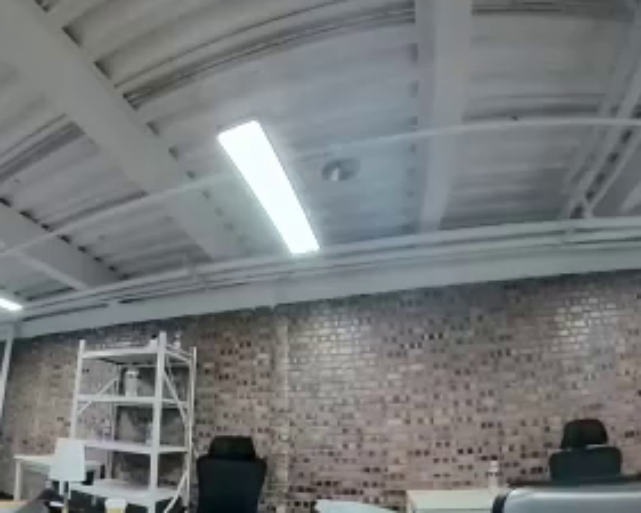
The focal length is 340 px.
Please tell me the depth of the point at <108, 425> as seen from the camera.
91.0 inches

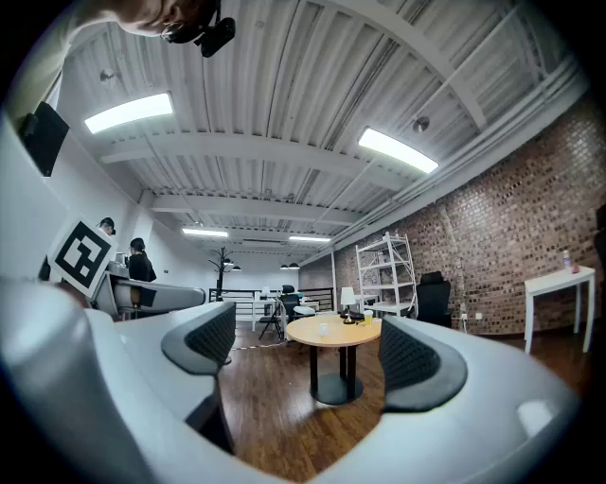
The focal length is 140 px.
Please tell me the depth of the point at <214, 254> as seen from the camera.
227.4 inches

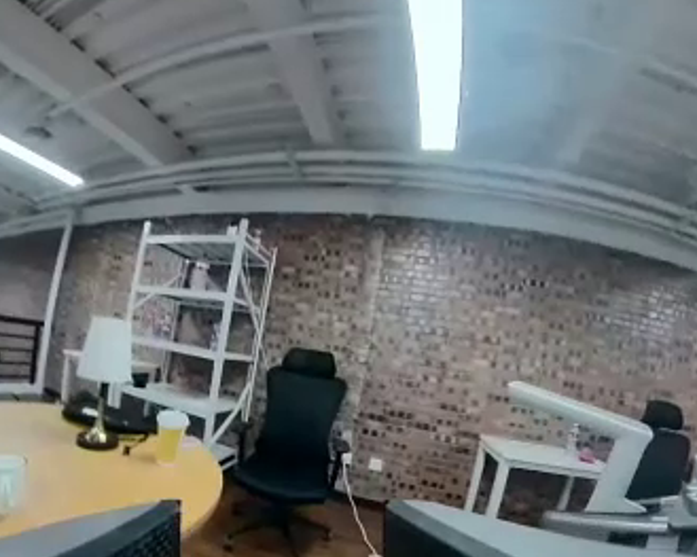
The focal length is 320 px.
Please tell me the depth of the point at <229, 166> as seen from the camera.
106.0 inches

